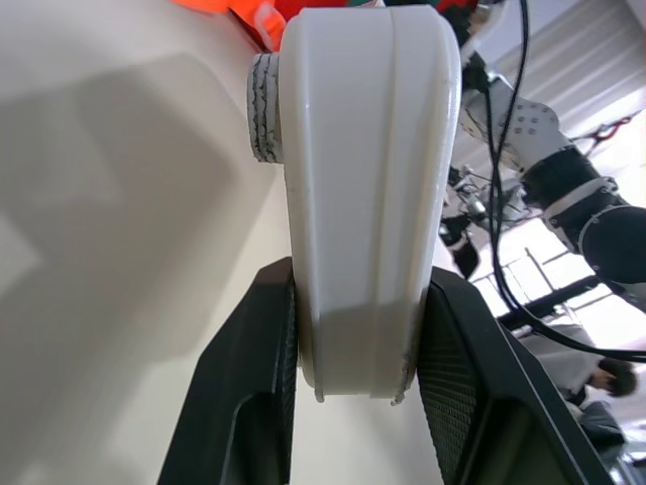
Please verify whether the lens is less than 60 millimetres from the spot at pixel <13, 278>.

Nope.

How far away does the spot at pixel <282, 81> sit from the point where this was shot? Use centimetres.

7.1 centimetres.

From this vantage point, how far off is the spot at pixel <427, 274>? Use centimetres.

7.4 centimetres.

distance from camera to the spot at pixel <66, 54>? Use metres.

0.169 metres.

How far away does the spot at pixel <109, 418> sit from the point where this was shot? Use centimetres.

11.0 centimetres.

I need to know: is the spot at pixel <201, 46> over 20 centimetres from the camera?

Yep.

